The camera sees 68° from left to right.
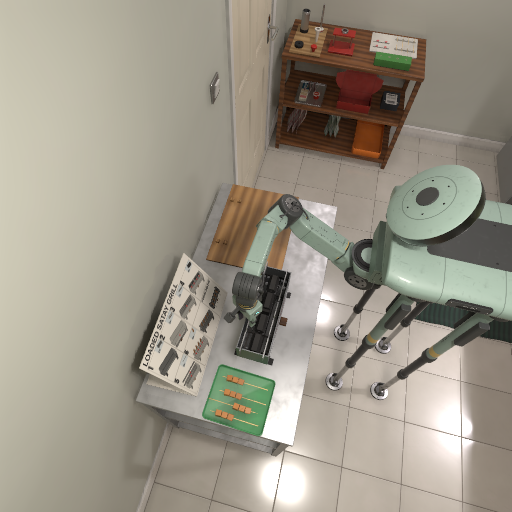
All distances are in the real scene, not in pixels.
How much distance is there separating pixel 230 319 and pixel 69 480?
2.018ft

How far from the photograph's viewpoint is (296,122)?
3130mm

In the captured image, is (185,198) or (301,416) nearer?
(185,198)

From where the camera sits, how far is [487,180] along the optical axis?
298.5cm

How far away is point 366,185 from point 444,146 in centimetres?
84.0

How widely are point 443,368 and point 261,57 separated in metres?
2.105

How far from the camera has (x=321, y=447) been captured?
2.006 metres

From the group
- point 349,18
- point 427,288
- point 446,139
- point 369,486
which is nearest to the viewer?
point 427,288

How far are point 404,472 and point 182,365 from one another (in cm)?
141.1

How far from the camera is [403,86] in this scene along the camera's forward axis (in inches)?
111.53

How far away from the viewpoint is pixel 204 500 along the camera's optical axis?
187.7 cm

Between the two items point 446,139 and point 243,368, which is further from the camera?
point 446,139

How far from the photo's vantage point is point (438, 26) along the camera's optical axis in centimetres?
249.0

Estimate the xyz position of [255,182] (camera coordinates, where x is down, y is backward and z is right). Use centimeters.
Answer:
(-56.7, -293.3, -0.4)

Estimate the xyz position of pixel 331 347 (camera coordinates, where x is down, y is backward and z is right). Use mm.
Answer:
(549, -2281, 453)

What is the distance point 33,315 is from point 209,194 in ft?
3.716

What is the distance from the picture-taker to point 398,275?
3.446 ft

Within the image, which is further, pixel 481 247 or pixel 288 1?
pixel 288 1

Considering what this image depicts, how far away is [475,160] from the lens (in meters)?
3.094

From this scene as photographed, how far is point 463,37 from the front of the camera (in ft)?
8.224

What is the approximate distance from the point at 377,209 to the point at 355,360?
1.429 meters

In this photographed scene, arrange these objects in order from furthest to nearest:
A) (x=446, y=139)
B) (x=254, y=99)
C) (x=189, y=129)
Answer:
1. (x=446, y=139)
2. (x=254, y=99)
3. (x=189, y=129)

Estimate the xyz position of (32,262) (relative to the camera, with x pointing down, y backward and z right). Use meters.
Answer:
(0.012, -0.699, -0.411)
